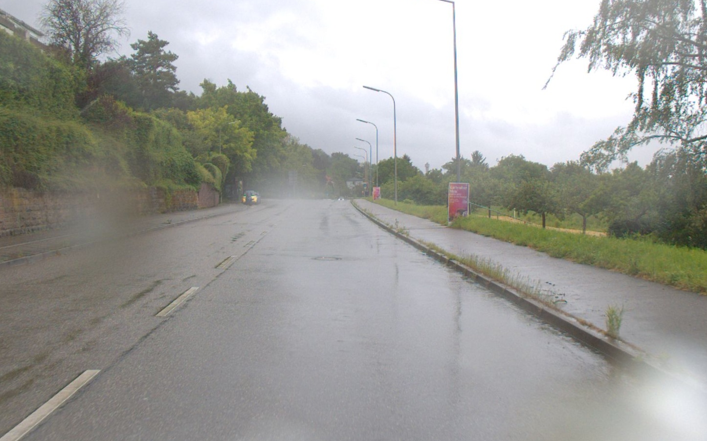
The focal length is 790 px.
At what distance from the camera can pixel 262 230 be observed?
102 feet

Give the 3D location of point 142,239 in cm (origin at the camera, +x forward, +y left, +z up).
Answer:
(2528, 679, -56)

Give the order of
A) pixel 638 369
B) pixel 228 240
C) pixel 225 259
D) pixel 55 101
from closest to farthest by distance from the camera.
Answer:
pixel 638 369
pixel 225 259
pixel 228 240
pixel 55 101

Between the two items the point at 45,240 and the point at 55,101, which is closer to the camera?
the point at 45,240

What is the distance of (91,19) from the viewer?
122 feet

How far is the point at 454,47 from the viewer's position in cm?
3044

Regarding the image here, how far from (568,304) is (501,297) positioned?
150cm

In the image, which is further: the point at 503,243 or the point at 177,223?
the point at 177,223

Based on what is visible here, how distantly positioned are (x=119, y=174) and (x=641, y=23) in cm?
2565

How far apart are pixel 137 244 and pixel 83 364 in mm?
16298

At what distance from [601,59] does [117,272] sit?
50.6 feet

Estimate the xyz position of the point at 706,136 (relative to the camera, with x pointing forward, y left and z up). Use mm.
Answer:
(23102, -10253, 2335)

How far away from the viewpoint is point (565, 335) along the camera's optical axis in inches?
354

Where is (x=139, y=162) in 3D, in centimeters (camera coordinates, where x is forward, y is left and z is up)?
(4700, 1285, 334)

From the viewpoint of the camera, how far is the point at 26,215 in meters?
24.8

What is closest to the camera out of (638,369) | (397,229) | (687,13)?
(638,369)

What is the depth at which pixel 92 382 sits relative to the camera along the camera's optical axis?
252 inches

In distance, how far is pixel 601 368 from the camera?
280 inches

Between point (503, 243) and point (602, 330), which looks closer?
point (602, 330)

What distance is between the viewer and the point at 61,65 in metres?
31.2

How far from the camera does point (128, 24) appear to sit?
37914mm

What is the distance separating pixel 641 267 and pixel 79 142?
26.3 meters

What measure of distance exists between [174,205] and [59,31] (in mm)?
15853
